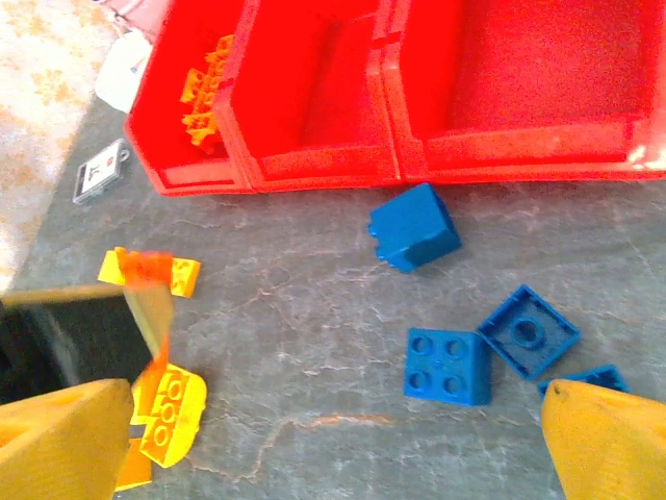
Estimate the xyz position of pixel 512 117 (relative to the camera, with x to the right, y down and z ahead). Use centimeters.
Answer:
(10.5, -7.7, 24.1)

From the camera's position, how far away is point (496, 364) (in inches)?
8.16

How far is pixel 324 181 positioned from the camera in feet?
0.865

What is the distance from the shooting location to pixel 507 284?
21.7 cm

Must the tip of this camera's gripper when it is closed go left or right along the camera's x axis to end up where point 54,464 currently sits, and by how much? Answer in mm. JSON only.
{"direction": "left", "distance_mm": 48}

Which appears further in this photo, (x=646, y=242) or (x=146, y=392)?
(x=146, y=392)

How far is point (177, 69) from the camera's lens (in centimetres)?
36.5

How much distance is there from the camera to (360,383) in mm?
243

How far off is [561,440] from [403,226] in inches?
5.83

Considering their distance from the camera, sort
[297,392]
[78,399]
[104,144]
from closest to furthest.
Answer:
[78,399] < [297,392] < [104,144]

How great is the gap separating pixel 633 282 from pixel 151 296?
228mm

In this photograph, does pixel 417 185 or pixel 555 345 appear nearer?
pixel 555 345

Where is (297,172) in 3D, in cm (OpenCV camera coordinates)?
(-2.7, -5.0, 27.4)

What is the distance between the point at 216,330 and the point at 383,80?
0.223 m

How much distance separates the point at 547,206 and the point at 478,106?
8.0 cm

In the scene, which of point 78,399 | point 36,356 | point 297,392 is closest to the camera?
point 78,399

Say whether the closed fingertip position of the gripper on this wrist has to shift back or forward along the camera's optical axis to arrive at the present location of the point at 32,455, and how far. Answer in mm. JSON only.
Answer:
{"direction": "back", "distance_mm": 30}

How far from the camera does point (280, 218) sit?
12.61 inches

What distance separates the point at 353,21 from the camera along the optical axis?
34.2 centimetres

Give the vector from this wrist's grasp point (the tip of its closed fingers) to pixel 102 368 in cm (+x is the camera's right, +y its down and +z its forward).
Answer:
(-9.7, 1.5, 7.3)

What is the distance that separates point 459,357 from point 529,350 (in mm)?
40

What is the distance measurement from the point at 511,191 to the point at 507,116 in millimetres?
49

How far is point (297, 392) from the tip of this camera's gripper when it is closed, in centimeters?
18.3

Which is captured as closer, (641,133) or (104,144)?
(641,133)

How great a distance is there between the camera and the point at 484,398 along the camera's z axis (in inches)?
7.56

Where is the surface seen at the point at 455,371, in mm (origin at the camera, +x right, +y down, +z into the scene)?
(53, 56, 181)

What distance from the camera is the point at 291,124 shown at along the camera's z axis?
12.49 inches
